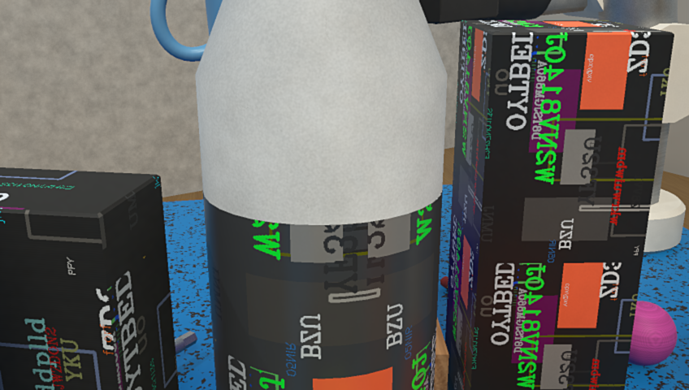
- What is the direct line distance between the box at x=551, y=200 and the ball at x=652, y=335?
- That's roughly 151 mm.
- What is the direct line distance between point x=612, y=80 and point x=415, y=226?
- That's roughly 117 mm.
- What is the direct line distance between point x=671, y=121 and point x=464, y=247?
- That's roughly 296 mm.
